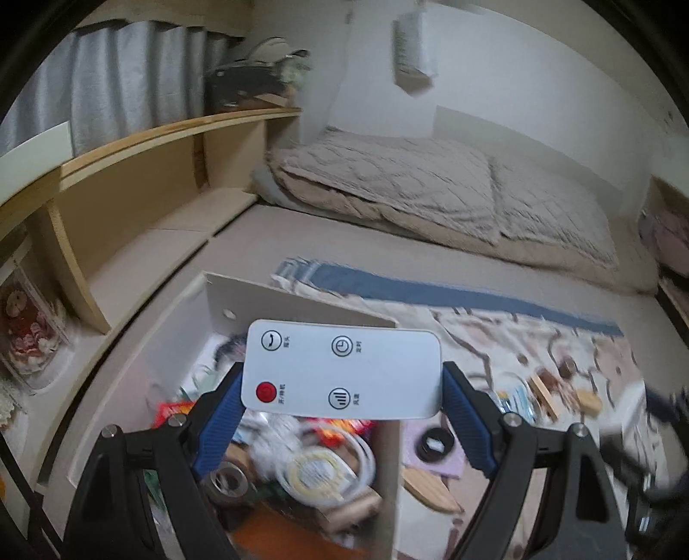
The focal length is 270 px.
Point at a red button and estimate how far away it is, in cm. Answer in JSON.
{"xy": [266, 391], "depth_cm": 9.9}
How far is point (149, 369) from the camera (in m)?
0.218
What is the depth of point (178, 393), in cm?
27.6
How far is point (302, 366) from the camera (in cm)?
10.4
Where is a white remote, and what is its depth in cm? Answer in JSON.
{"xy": [300, 368], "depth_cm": 10.4}
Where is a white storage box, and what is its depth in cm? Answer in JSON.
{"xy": [216, 308], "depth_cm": 34.9}
